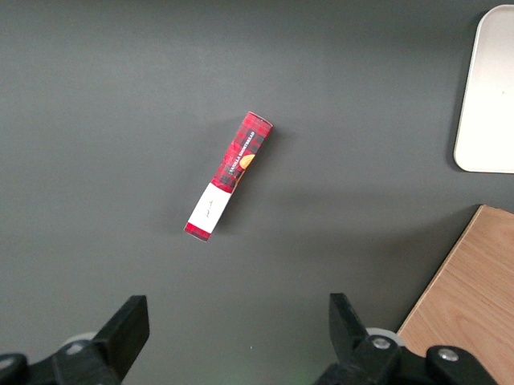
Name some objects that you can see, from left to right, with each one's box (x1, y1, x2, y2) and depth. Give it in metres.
red plaid box: [185, 112, 272, 241], 0.465 m
wooden board: [398, 205, 514, 384], 0.514 m
white tray: [454, 5, 514, 173], 0.552 m

